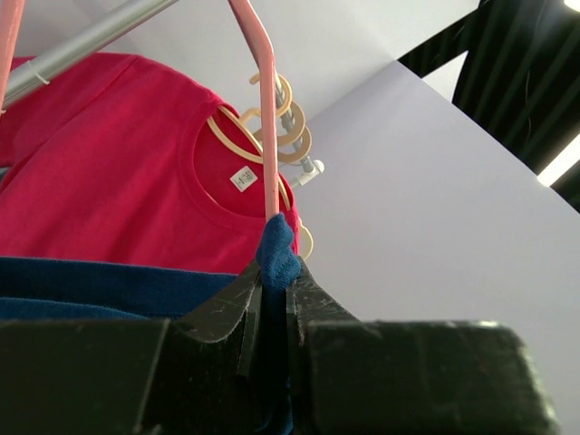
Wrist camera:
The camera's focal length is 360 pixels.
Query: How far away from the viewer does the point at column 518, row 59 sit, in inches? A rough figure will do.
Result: 71 inches
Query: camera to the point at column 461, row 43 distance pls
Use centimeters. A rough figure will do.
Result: 211 centimeters
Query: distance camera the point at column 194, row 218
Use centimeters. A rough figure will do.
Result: 48 centimeters
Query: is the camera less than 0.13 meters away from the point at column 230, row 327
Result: yes
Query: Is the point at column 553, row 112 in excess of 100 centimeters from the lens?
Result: yes
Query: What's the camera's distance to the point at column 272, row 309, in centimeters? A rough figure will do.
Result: 11 centimeters
